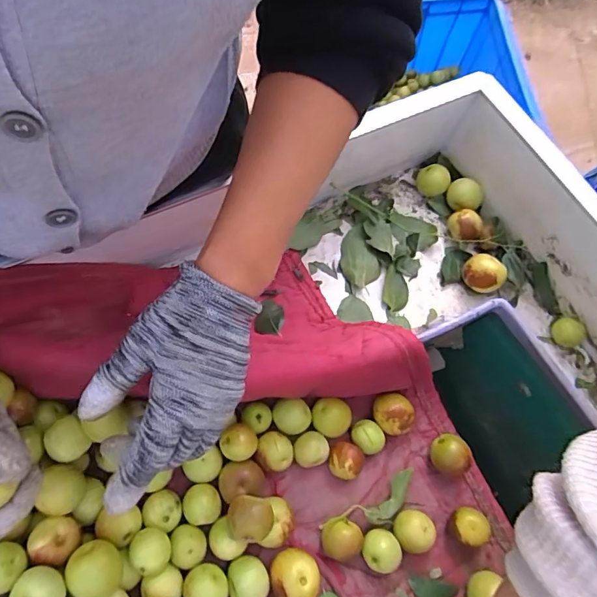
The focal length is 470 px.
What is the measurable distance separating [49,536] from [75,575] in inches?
1.28

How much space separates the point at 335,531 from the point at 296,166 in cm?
28.4

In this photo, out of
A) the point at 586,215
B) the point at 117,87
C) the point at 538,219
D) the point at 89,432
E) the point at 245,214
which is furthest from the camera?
the point at 538,219

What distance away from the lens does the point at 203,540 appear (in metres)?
0.363

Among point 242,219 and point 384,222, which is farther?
point 384,222

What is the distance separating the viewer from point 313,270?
1.637ft

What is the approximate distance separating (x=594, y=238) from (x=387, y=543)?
1.044ft

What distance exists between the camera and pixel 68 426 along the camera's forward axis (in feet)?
1.101

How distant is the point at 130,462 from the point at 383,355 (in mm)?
200

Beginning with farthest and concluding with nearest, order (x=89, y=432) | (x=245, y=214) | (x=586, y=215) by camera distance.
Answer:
1. (x=586, y=215)
2. (x=89, y=432)
3. (x=245, y=214)

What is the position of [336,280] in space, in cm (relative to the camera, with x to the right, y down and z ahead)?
(3.8, -2.0, 49.6)

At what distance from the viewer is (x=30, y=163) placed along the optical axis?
0.188 metres

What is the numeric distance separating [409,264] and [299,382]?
0.683ft

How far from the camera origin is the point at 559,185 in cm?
45.0

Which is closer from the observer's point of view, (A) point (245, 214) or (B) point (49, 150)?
(B) point (49, 150)

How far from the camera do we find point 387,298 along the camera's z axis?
0.494 meters

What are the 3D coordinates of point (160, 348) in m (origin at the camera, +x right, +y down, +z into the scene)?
(-0.080, 0.028, 0.261)

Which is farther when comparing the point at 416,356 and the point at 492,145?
the point at 492,145

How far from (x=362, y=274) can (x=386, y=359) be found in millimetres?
143

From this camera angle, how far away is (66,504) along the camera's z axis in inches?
13.03

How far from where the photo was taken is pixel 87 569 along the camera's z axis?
0.310m

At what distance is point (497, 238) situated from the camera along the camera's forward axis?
1.723 feet

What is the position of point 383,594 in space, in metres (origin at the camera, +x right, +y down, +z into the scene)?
(0.065, 0.233, 0.388)
